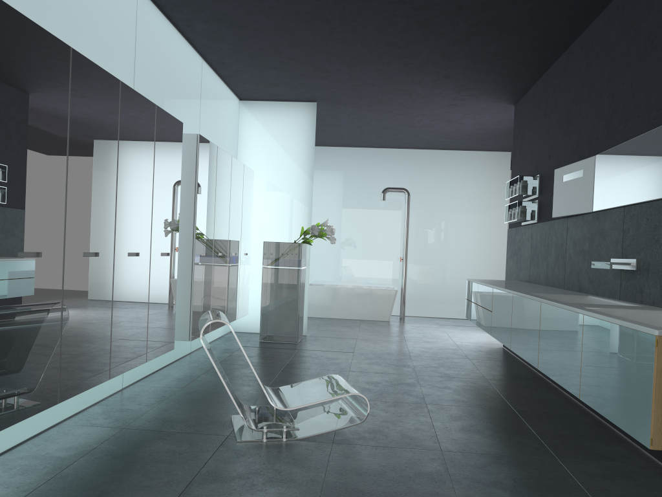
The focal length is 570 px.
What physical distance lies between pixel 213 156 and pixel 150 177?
6.09ft

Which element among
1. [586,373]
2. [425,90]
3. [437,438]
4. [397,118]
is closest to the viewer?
[586,373]

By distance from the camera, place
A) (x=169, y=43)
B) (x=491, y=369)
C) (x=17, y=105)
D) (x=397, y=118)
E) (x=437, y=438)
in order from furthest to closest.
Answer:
(x=397, y=118) → (x=491, y=369) → (x=169, y=43) → (x=437, y=438) → (x=17, y=105)

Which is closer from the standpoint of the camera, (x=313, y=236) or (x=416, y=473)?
(x=416, y=473)

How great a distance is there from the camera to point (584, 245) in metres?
5.62

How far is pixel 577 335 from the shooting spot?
367 cm

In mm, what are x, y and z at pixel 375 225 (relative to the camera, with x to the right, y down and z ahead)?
(1018, -803, 12990)

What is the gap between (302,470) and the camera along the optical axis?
3.61m

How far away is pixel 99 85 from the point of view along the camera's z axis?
3901 mm

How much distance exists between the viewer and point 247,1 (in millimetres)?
5606

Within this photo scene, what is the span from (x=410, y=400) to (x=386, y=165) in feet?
27.2

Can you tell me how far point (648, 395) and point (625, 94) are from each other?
10.4ft

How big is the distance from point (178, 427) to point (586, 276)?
3978mm

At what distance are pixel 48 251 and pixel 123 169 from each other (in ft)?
3.71

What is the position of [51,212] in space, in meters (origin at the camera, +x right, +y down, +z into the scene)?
(-1.66, -0.29, 3.40)

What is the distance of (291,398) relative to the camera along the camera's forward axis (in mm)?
4377

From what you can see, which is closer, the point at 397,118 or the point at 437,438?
the point at 437,438

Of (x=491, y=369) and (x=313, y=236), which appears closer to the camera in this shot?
(x=491, y=369)

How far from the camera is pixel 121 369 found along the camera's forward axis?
4.45 meters

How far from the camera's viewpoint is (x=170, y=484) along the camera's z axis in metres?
3.31

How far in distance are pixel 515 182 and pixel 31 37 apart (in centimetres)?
651

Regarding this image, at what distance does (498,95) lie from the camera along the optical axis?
8.44 metres

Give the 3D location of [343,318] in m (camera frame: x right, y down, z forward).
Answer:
(0.26, 1.20, 11.89)
